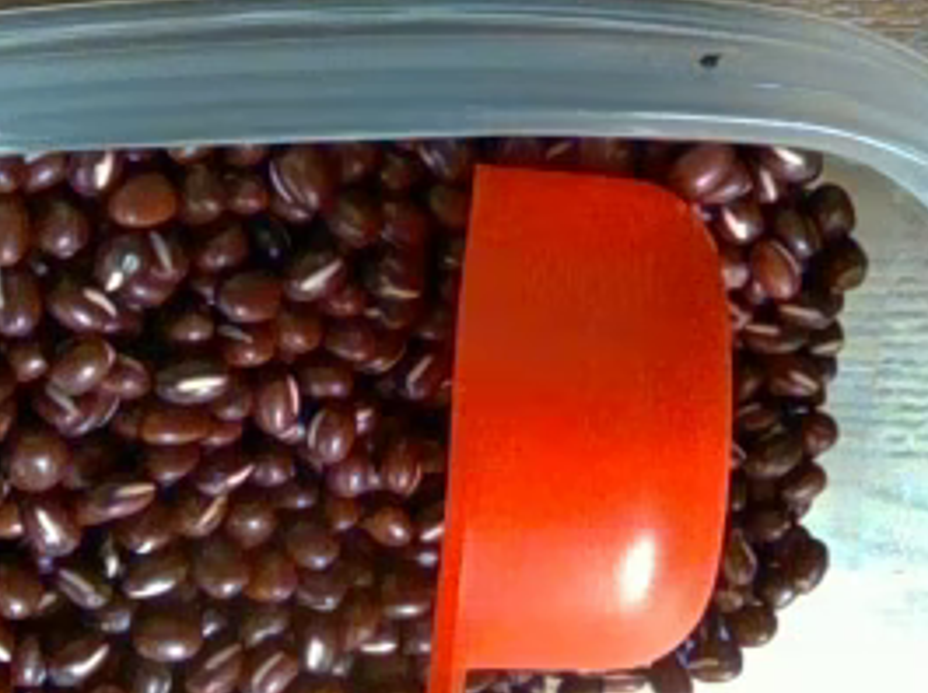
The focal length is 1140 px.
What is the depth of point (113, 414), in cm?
12.8
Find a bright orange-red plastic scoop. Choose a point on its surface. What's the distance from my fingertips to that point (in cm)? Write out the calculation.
Where the fingertips would meet: at (453, 677), depth: about 9.5 cm
Bright orange-red plastic scoop: at (593, 313), depth: about 11.6 cm
Forward = object depth - fingertip depth = 11.6 - 9.5 = 2.1 cm
Right of the fingertips: about 1.4 cm
Down from the fingertips: about -2.9 cm
Distance = sqrt(forward^2 + right^2 + down^2) = sqrt(2.1^2 + 1.4^2 + (-2.9)^2) = 3.8 cm
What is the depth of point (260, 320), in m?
0.126
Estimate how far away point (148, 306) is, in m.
0.126
